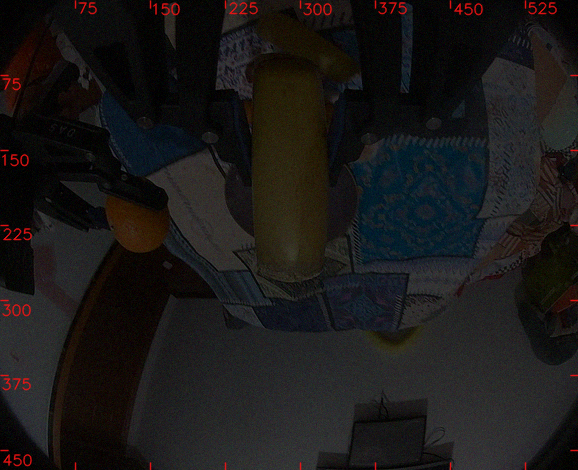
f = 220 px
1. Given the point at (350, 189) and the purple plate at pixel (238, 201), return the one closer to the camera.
the point at (350, 189)
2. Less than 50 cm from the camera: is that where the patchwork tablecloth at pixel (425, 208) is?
yes
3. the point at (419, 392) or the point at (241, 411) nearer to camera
the point at (419, 392)
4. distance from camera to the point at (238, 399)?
118.2 cm
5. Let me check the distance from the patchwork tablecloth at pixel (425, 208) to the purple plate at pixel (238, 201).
29.4 cm
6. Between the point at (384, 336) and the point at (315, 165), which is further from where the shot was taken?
the point at (384, 336)
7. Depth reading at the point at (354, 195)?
29.6 cm
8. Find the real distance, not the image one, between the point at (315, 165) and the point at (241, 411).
160.2 cm
